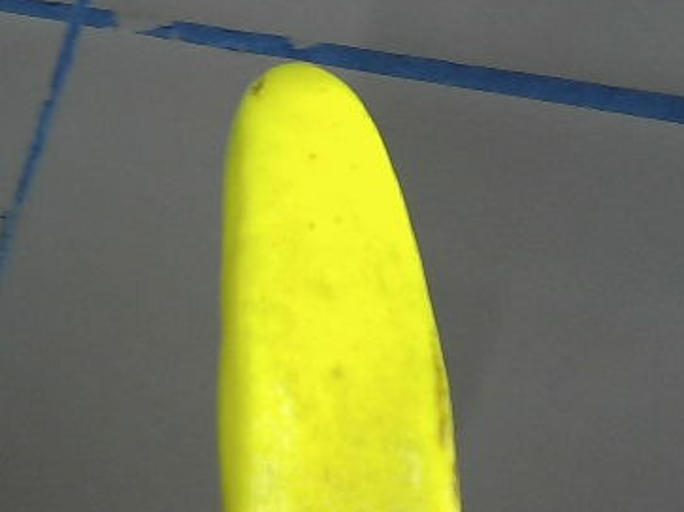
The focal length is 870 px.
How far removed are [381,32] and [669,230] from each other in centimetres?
14.2

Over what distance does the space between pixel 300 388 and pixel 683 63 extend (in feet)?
0.86

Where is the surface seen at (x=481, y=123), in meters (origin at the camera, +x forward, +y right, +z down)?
(0.359, 0.056, -0.054)

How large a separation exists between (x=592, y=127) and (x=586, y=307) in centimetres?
6.9

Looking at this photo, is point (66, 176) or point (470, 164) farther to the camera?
point (66, 176)

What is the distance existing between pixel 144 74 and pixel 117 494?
19.9cm

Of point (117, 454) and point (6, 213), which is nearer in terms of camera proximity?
point (117, 454)

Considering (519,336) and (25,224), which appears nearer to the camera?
(519,336)

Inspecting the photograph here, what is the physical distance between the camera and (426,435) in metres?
0.13

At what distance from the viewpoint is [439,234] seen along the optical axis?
1.173ft

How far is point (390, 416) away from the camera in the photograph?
0.13 meters

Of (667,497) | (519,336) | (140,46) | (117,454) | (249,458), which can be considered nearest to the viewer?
(249,458)

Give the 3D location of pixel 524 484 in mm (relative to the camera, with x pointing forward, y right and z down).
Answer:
(333, 66, 84)

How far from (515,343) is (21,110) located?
0.28 metres

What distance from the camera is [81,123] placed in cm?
42.7

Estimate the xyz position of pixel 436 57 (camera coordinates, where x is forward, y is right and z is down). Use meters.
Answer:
(0.370, 0.039, -0.084)

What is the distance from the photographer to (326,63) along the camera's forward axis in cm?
38.6

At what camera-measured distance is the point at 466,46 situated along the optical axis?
366 millimetres

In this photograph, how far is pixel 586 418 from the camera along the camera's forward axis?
1.079ft

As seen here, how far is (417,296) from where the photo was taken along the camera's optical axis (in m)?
0.14

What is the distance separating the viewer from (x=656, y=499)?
0.32m

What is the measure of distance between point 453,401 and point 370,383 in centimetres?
22.3

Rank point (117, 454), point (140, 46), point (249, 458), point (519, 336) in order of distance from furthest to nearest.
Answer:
1. point (140, 46)
2. point (117, 454)
3. point (519, 336)
4. point (249, 458)
